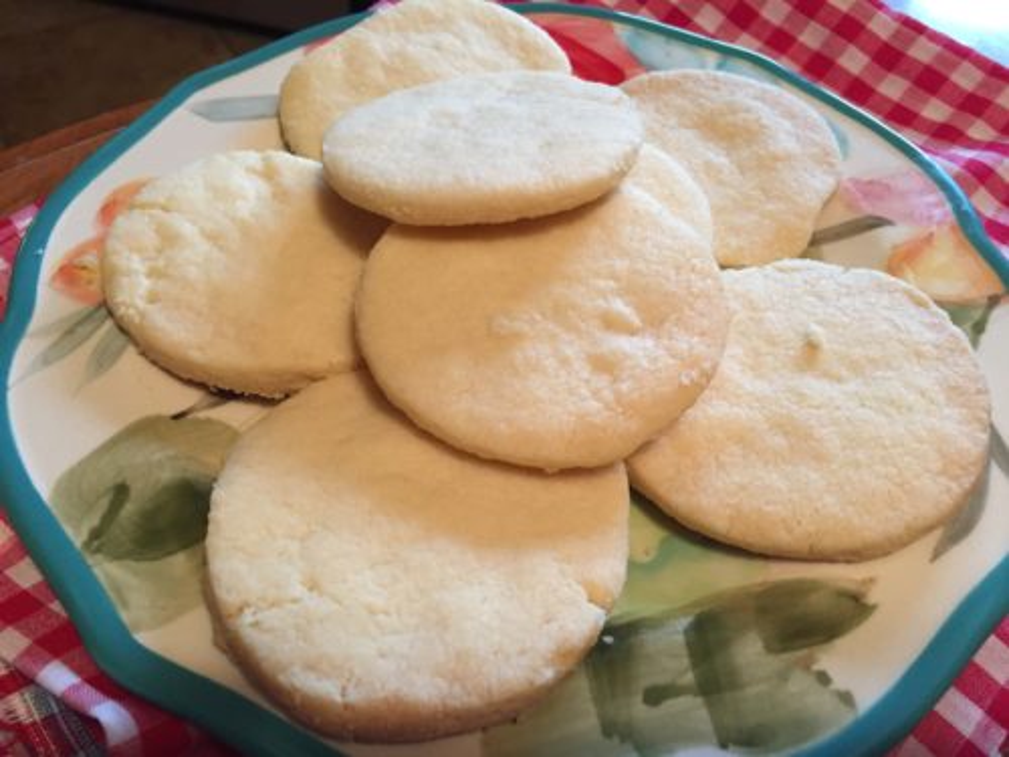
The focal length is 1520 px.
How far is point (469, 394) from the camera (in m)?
0.275
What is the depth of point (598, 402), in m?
0.275
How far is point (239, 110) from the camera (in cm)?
35.4
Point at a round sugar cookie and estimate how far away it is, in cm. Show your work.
Pixel: (404, 570)
Edge pixels: (210, 529), (610, 606)
Size in the image = √((610 - 210)² + (606 - 529)²) = 407 px
Real size ≈ 7.2 cm
Depth = focal length · real size / size in the image = 1520 · 7.2 / 407 = 26.9 cm
